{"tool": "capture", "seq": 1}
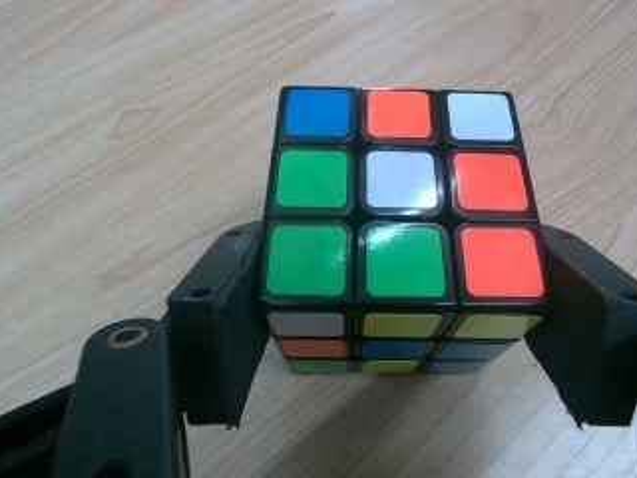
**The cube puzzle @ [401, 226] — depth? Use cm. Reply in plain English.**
Depth: 7.7 cm.

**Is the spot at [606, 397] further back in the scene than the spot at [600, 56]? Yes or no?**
no

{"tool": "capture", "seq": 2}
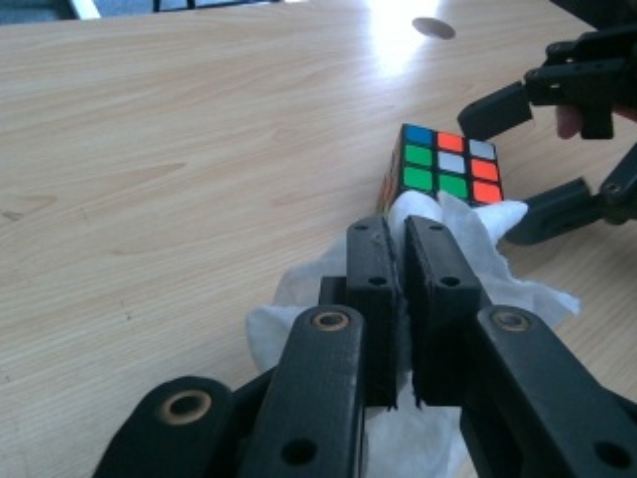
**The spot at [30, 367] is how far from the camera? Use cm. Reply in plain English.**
Approximately 19.2 cm.

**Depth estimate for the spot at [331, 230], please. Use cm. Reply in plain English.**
I'd estimate 26.1 cm.

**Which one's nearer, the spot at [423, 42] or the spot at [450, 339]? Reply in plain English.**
That would be the spot at [450, 339].

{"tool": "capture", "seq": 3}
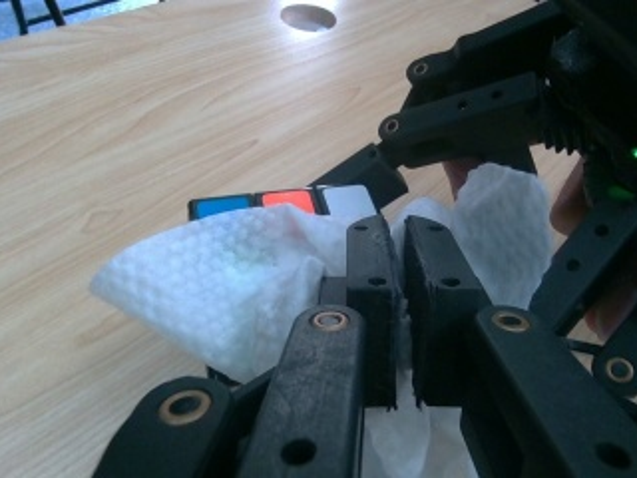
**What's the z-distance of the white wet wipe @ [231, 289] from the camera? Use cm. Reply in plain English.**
It's roughly 9.1 cm from the lens.

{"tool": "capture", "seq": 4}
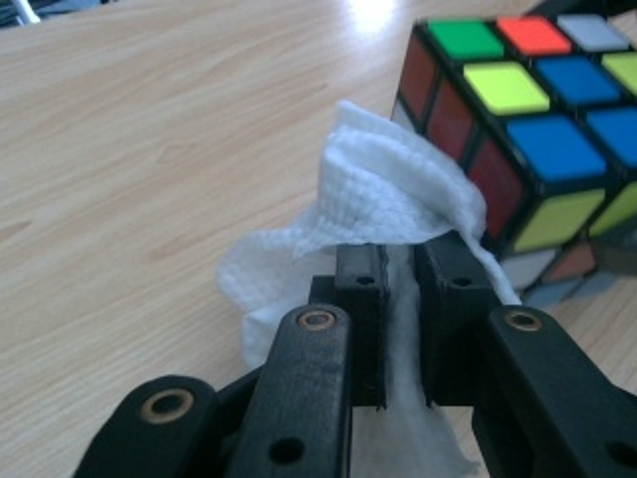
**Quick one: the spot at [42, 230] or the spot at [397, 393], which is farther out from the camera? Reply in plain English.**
The more distant is the spot at [42, 230].

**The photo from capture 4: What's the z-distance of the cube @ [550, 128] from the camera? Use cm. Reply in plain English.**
Looks like 7.8 cm.

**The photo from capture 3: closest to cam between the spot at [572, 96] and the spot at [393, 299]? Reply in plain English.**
The spot at [393, 299], I think.

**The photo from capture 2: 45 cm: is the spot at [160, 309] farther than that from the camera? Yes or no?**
no

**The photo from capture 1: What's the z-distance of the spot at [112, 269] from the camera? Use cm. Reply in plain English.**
Its depth is about 14.9 cm.

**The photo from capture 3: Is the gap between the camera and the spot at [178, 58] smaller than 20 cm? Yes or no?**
no

